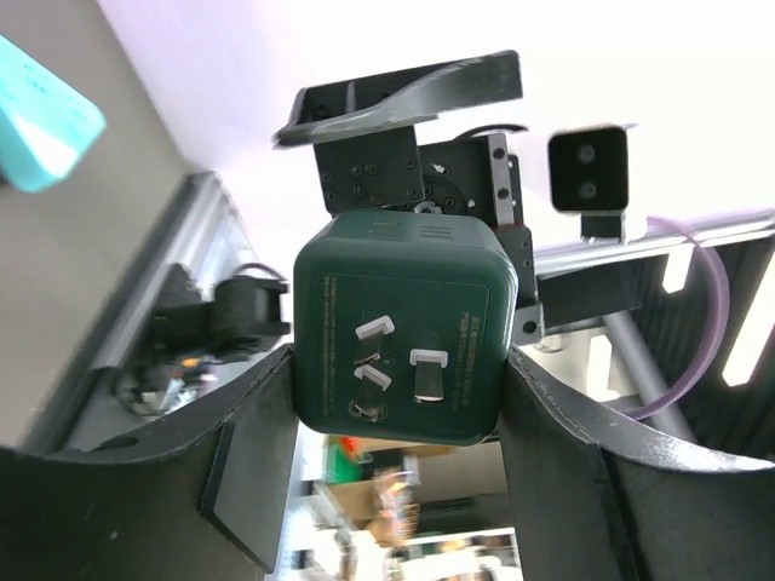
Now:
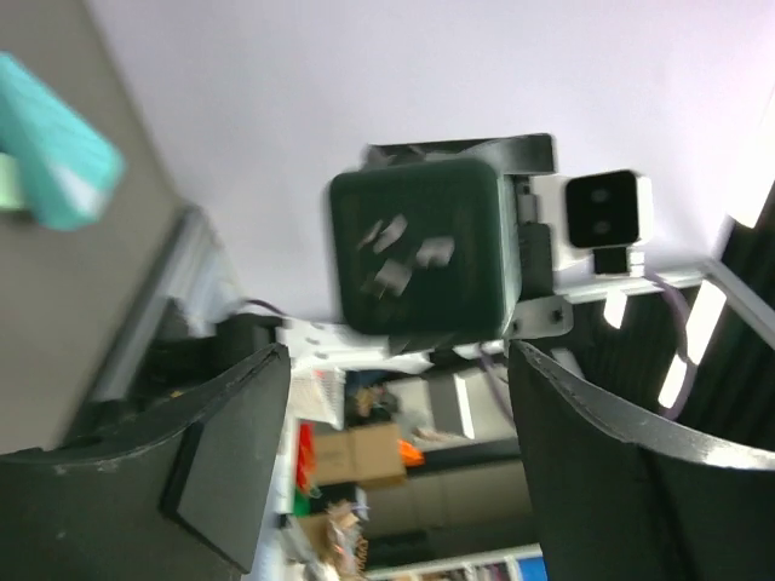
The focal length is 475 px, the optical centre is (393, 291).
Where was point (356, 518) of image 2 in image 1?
[405, 484]
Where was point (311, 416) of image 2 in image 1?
hidden
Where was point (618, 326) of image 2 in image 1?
[679, 284]
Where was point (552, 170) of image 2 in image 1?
moved
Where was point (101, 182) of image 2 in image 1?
[76, 141]
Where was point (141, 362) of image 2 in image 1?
[141, 330]
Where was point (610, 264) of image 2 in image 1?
moved
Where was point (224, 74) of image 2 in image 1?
[220, 26]
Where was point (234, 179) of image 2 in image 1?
[242, 141]
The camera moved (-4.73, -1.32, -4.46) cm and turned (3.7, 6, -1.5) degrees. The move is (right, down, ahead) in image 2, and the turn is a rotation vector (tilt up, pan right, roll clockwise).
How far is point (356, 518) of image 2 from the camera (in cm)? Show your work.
In image 1: (405, 484)
Lens distortion: small
With the camera's turn undone = (405, 484) rotated by (-3.7, -6, 1.5) degrees = (349, 521)
Parallax in x = 349 - 356 = -7 px, too small to triangulate
Estimated depth ~ 375.5 cm
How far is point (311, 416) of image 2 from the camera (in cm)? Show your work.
In image 1: hidden, so can't triangulate
Estimated depth ~ 114.3 cm
